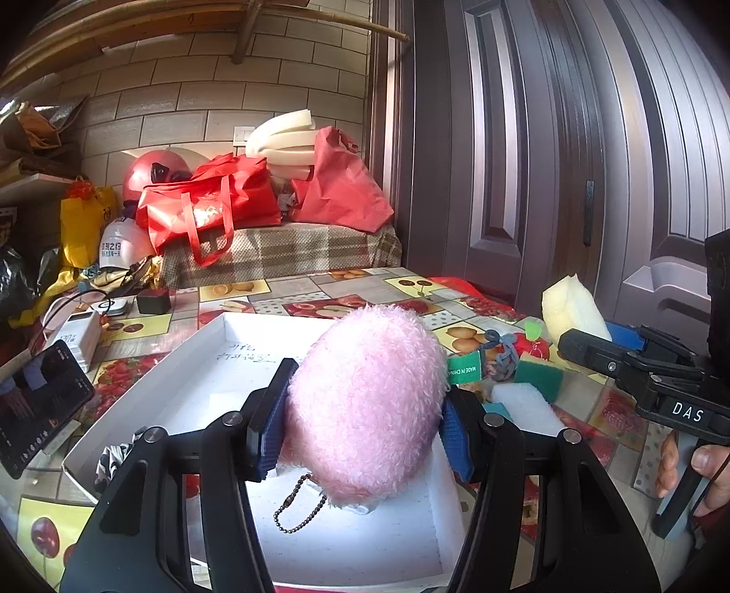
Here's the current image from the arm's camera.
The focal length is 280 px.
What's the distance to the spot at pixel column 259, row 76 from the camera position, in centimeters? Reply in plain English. In camera coordinates, the spot at pixel column 259, row 76 has a depth of 81.7 cm.
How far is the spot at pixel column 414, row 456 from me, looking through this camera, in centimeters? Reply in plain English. In camera coordinates, the spot at pixel column 414, row 456 has a depth of 7.9 cm.
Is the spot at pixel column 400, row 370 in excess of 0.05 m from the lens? yes
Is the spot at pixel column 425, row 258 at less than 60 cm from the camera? no
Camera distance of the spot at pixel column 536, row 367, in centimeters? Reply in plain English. The spot at pixel column 536, row 367 lies at roughly 25.7 cm from the camera.
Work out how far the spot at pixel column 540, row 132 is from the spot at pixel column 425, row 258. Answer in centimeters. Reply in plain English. Taking depth into account, the spot at pixel column 540, row 132 and the spot at pixel column 425, row 258 are 58.7 cm apart.
